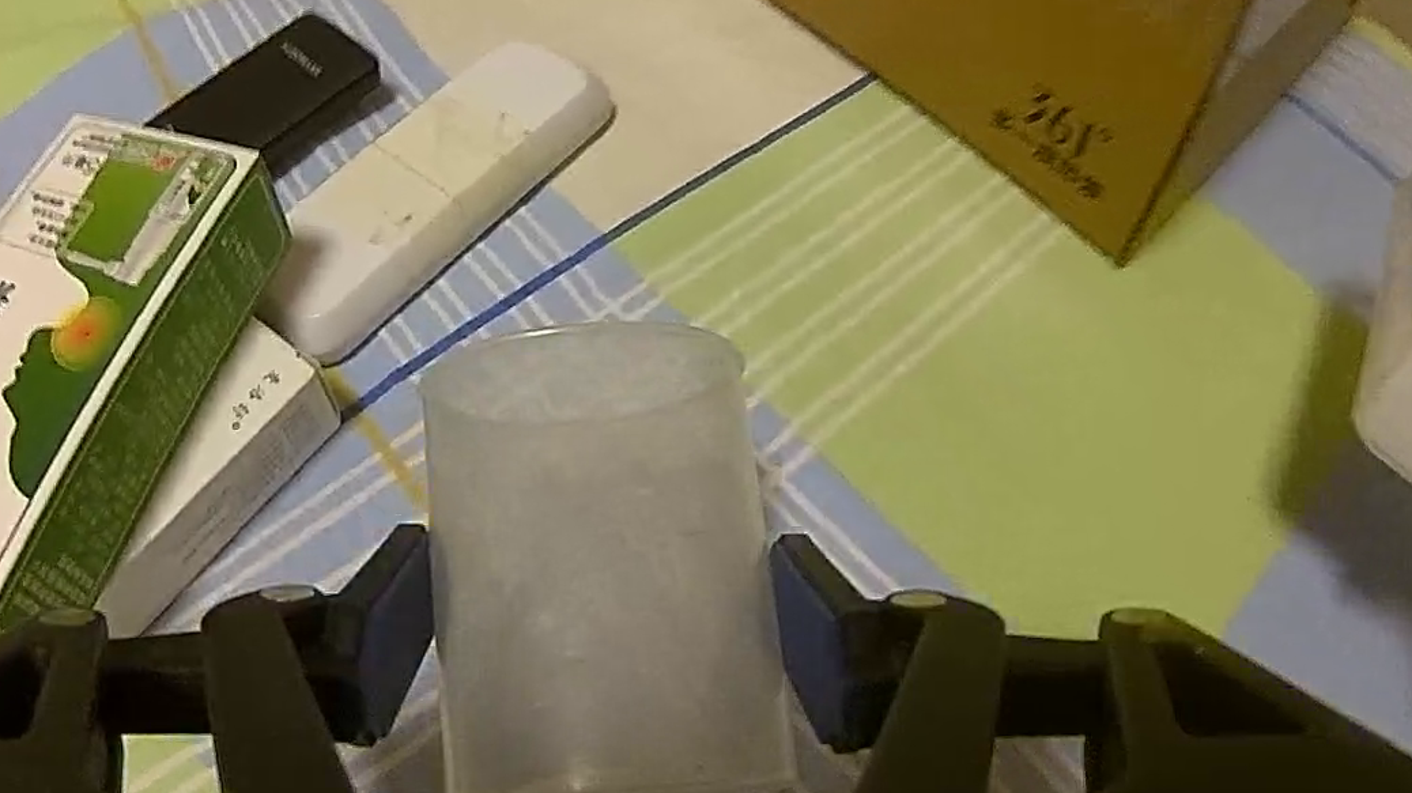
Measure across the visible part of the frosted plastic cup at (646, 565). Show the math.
Real size ~ 4.7 cm
Edge pixels: (434, 579), (763, 558)
Size in the image = sqrt((763 - 434)**2 + (579 - 558)**2) = 330 px
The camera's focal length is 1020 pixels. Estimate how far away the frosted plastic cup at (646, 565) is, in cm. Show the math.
Depth = focal length * real size / size in the image = 1020 * 4.7 / 330 = 14.5 cm
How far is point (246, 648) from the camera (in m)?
0.093
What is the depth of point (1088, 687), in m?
0.087
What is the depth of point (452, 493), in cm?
14.7
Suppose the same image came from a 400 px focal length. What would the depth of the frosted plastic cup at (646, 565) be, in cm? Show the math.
Depth = focal length * real size / size in the image = 400 * 4.7 / 330 = 5.7 cm
